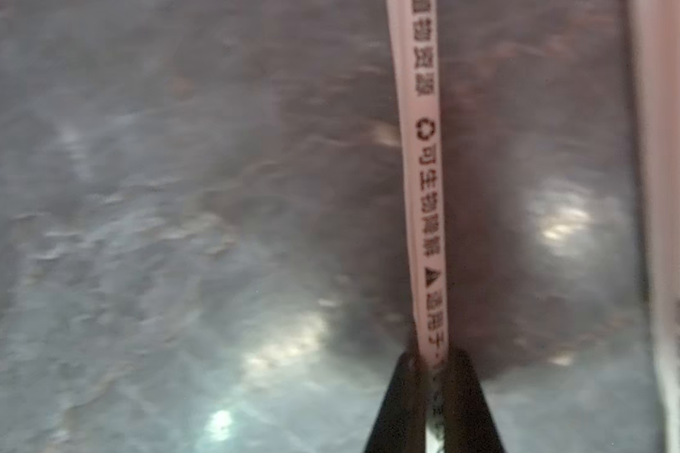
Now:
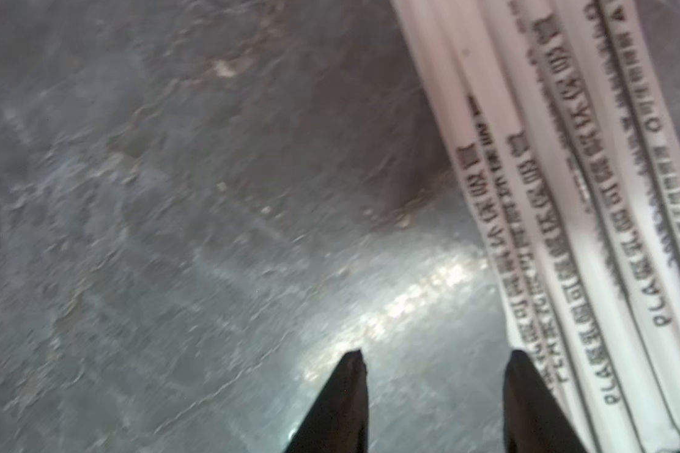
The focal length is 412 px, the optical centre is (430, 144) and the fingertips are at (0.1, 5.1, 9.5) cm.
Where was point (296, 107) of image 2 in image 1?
[469, 201]
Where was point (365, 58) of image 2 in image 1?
[573, 158]
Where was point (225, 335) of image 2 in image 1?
out of view
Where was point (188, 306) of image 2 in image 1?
[257, 416]
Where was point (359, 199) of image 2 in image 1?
[515, 324]
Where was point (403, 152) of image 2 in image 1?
[589, 278]
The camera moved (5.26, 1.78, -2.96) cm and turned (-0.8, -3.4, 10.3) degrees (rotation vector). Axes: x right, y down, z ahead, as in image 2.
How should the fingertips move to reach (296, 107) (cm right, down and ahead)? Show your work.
Match in image 1: (469, 201)
Lens distortion: small
Without the rotation = (469, 201) rotated by (0.8, 3.4, -10.3) degrees = (503, 185)
Shift in x = 503 − 296 = 207 px
Pixels from centre = 503 − 430 = 73 px
Depth = (focal length × move right − pixels from centre × move ahead) / shift = (412 × 5.26 − 73 × (-2.96)) / 207 = (2167.12 − (-216.08)) / 207 = 2383.2 / 207 = 11.5 cm
Right of the camera = (x − centre x) × depth / focal length = (296 − 430) × 11.5 / 412 = -3.7 cm
Down from the camera = (y − centre y) × depth / focal length = (107 − 144) × 11.5 / 412 = -1.0 cm
Offset = (right, down, depth) − fingertips = (-3.7, -1.0, 11.5) − (0.1, 5.1, 9.5) = (-3.8, -6.1, 2.0) cm
Between the fingers? no
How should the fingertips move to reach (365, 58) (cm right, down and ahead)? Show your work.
Match in image 1: (573, 158)
Lens distortion: small
Without the rotation = (573, 158) rotated by (0.8, 3.4, -10.3) degrees = (601, 124)
Shift in x = 601 − 365 = 236 px
Pixels from centre = 601 − 430 = 171 px
Depth = (focal length × move right − pixels from centre × move ahead) / shift = (412 × 5.26 − 171 × (-2.96)) / 236 = (2167.12 − (-506.16)) / 236 = 2673.28 / 236 = 11.3 cm
Right of the camera ≈ -1.8 cm
Down from the camera ≈ -2.2 cm
Offset = (right, down, depth) − fingertips = (-1.8, -2.2, 11.3) − (0.1, 5.1, 9.5) = (-1.9, -7.3, 1.8) cm
Between the fingers? no
